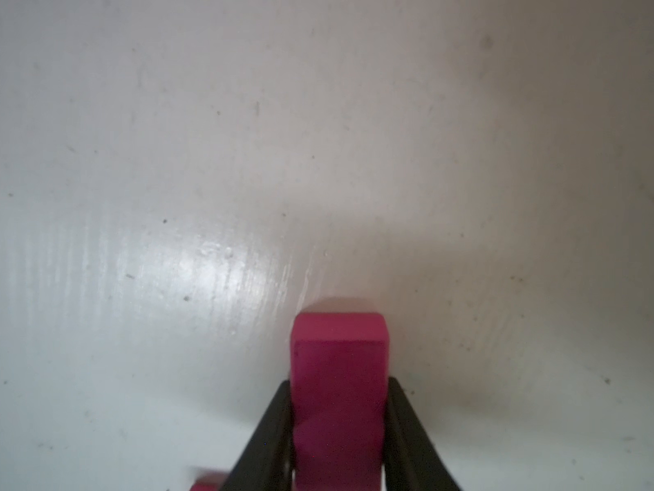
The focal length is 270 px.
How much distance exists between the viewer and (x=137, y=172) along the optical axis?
0.274ft

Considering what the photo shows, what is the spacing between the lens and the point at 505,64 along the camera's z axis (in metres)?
0.080

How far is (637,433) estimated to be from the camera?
0.109 m

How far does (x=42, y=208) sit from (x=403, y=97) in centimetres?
11.3

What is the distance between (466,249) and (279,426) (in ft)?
0.250

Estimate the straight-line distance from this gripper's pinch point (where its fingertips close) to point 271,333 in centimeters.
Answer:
3.0

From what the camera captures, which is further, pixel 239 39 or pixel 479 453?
pixel 479 453

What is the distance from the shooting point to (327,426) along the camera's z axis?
8.1 cm

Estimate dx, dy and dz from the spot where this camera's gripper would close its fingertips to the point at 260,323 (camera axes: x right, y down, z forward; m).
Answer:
(-0.026, -0.024, 0.001)

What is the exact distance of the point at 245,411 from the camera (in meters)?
0.105

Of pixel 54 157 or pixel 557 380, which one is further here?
pixel 557 380

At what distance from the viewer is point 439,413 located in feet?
0.353

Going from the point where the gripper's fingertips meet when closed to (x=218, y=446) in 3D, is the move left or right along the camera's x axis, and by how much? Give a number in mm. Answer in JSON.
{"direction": "left", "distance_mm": 44}

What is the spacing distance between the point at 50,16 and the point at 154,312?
0.269 ft

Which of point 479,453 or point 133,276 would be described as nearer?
point 133,276

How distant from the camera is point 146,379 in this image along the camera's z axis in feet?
0.326

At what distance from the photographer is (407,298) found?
9.6cm

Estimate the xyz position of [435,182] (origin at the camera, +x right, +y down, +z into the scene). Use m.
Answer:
(0.035, -0.019, 0.087)

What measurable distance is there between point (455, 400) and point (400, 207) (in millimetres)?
74

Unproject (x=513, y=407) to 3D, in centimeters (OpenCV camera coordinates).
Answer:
(7.3, 5.9, 10.7)

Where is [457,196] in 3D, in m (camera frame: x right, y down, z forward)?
(0.042, -0.015, 0.088)

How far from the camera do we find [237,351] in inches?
3.91

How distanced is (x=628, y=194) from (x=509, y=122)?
0.153 ft

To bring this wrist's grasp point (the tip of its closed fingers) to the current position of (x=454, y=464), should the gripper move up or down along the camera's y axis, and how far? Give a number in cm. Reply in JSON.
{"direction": "down", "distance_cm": 3.4}

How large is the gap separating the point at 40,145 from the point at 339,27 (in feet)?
0.302
